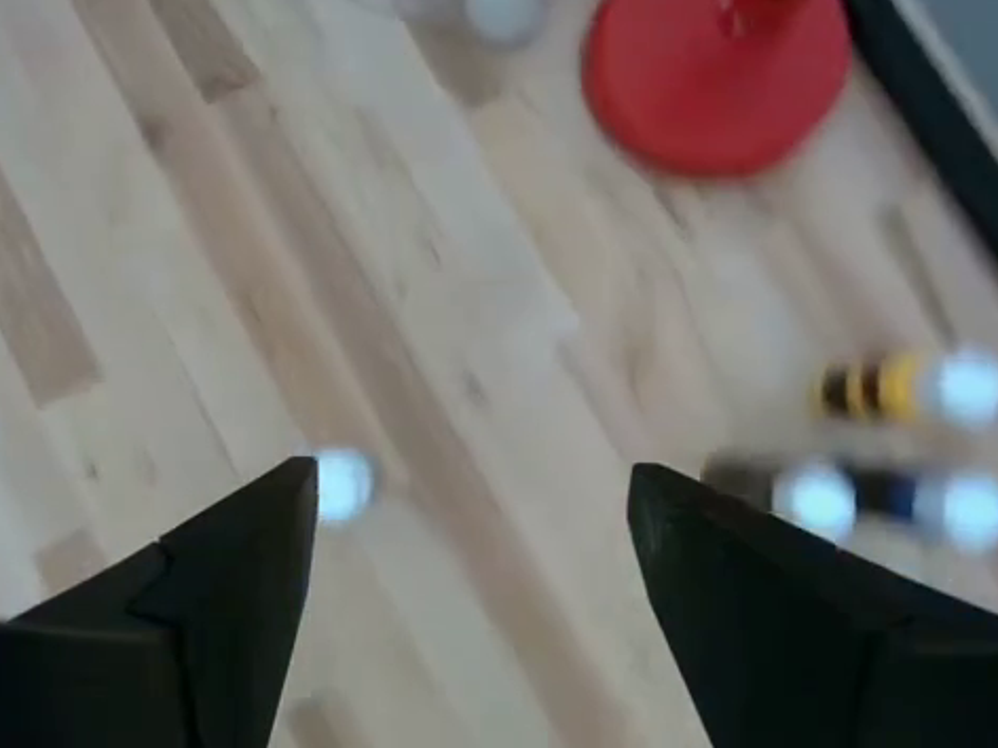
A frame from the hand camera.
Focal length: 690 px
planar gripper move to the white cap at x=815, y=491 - 6.5 inches right, 3.9 inches down
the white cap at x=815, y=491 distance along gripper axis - 6.5 inches
